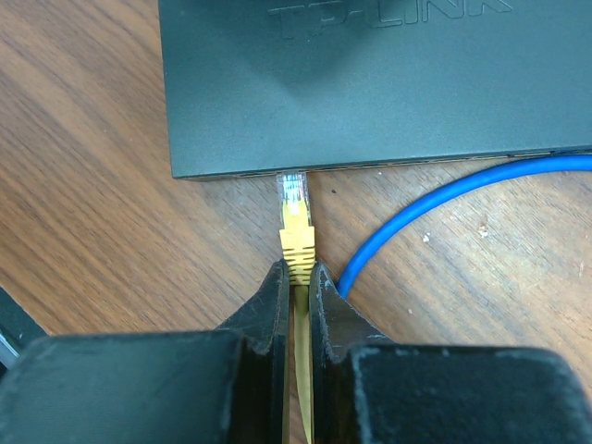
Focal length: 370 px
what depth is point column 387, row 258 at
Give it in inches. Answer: 5.8 in.
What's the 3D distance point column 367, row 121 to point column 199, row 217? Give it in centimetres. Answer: About 8.2 cm apart.
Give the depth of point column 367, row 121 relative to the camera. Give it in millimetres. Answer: It's 121 mm away.
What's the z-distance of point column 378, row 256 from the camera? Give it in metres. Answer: Roughly 0.148 m from the viewpoint.
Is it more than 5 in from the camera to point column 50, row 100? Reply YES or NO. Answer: YES.
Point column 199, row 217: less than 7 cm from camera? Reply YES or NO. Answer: NO.
